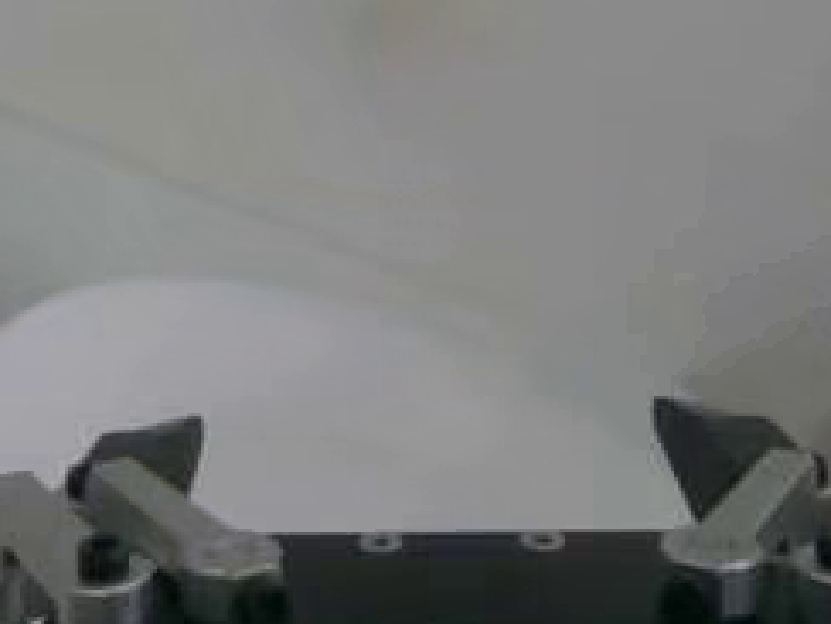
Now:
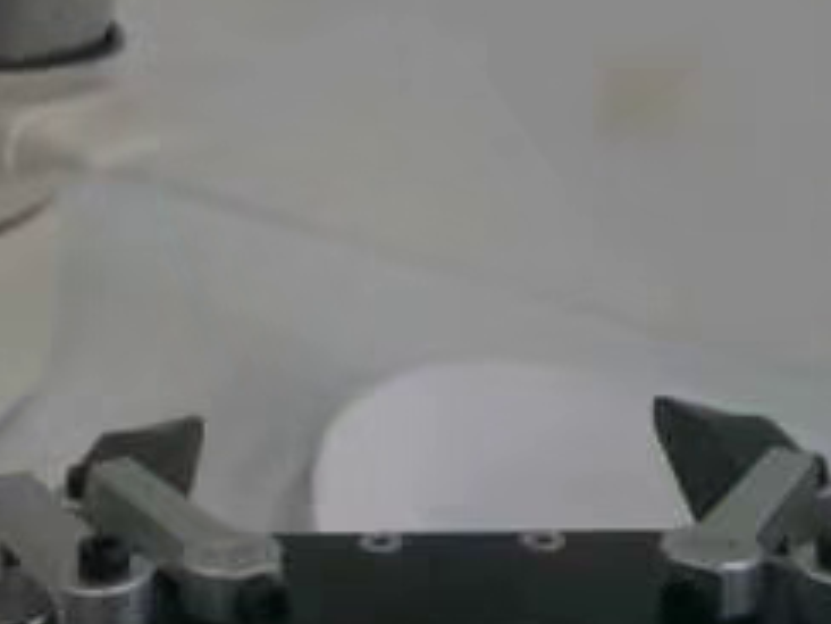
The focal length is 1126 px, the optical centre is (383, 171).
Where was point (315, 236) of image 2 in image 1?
[17, 131]
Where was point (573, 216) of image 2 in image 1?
[310, 138]
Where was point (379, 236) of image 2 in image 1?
[93, 139]
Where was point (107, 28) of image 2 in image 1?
out of view
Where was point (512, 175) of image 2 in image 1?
[248, 86]
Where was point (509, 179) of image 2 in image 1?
[244, 89]
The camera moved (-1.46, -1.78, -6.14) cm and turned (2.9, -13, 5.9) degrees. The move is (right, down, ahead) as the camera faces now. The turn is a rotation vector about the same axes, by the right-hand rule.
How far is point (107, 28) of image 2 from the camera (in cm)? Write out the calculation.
Match in image 1: out of view, so can't triangulate
Depth by eye ~ 41.3 cm
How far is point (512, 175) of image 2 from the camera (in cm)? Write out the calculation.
Match in image 1: (248, 86)
Lens distortion: small
Without the rotation = (248, 86) rotated by (-2.9, 13, -5.9) degrees = (499, 144)
Disparity in y = 144 - 175 = -31 px
Pixels from centre = 144 - 171 = -27 px
Depth = (focal length * move down - pixels from centre * move ahead) / disparity = (1126 * (-1.78) - (-27) * (-6.14)) / (-31) = (-2004.28 - 165.78) / (-31) = -2170.06 / (-31) = 70.0 cm
